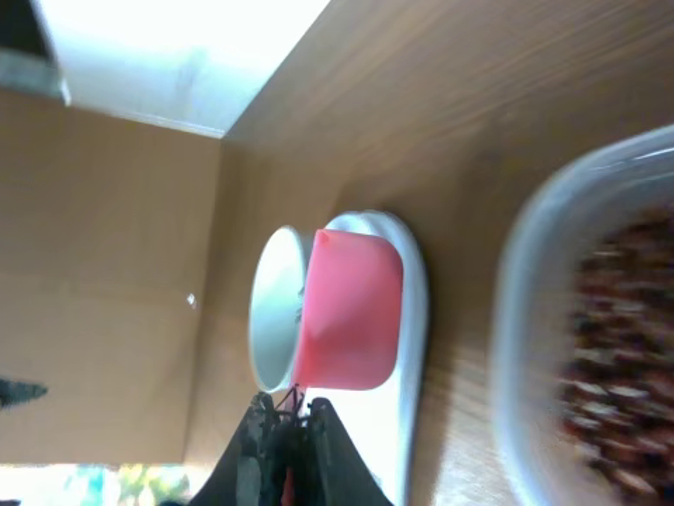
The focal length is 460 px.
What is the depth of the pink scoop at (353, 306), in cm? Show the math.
Real span ~ 4.0 cm
Edge pixels: (342, 388), (363, 235)
Span in the image = sqrt((363 - 342)**2 + (388 - 235)**2) = 154 px
Distance from the camera = focal length * real span / span in the image = 460 * 4.0 / 154 = 11.9 cm
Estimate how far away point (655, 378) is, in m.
0.130
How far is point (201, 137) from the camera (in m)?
1.148
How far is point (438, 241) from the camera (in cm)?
30.7
